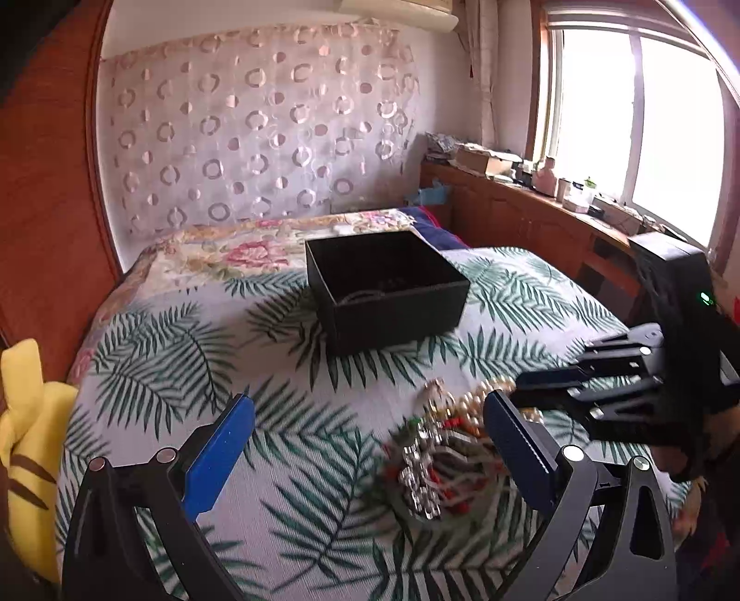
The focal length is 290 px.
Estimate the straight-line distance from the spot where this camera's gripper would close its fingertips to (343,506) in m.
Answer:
0.081

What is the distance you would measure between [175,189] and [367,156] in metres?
1.409

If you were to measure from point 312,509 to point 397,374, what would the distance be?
4.98 inches

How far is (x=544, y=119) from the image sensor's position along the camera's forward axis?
4.414 ft

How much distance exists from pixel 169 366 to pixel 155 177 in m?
1.996

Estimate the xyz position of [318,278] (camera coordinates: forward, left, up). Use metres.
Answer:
(0.245, 0.044, 0.032)

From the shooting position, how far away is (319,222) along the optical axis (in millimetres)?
1305

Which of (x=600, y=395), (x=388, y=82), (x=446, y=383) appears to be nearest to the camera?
(x=600, y=395)

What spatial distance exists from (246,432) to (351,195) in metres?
2.147

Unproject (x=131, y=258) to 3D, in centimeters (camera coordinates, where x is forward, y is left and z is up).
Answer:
(156.6, 181.6, 42.7)

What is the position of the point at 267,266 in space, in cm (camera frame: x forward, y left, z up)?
(93.0, 35.4, 16.5)

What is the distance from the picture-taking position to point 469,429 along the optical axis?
17.3 centimetres

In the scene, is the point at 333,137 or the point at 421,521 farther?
the point at 333,137

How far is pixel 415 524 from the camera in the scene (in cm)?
13.1

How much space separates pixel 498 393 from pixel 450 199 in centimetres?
199.2

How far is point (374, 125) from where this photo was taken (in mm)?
1736

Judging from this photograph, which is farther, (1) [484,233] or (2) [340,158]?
(2) [340,158]

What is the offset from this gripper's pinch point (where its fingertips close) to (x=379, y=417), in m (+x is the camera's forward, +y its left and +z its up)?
(0.064, -0.007, -0.039)

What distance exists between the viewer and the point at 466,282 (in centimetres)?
24.0

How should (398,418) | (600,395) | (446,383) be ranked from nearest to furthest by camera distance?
(600,395) → (398,418) → (446,383)

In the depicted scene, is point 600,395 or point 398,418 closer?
point 600,395

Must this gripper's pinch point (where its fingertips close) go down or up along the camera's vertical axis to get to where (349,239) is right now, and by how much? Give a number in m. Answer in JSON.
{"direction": "up", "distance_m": 0.119}

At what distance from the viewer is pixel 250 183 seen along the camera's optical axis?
1.704 m

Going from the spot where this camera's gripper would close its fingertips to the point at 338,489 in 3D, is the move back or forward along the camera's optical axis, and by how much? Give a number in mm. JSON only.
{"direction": "forward", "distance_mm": 19}

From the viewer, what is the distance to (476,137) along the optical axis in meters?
1.745

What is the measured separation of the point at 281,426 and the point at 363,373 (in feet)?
0.258

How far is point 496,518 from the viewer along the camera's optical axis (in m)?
0.131
